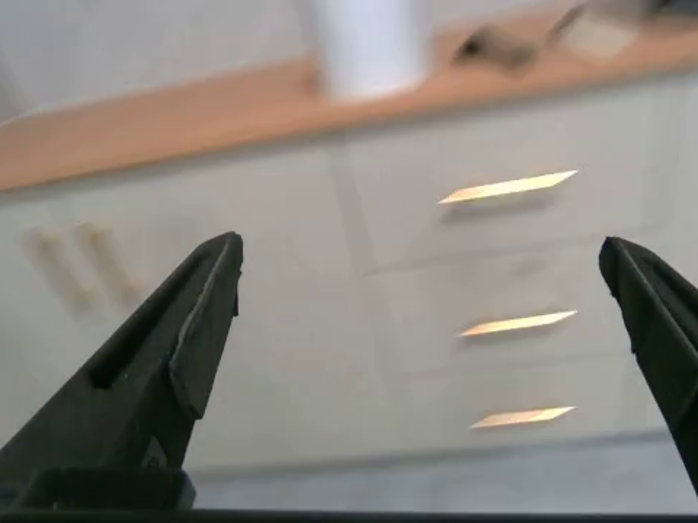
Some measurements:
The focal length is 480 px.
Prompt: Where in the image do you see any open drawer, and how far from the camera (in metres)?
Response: Not in the image

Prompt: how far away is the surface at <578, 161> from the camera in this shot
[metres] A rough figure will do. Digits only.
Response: 0.61

